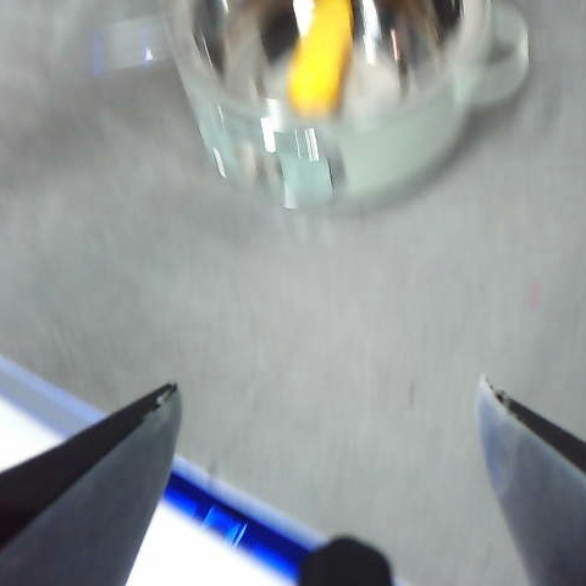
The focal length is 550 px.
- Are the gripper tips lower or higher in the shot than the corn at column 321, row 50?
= lower
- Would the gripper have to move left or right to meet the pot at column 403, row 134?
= right
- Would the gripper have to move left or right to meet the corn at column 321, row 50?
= left
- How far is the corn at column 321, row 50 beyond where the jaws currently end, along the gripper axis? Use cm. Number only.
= 39.2
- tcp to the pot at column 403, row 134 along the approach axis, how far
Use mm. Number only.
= 298
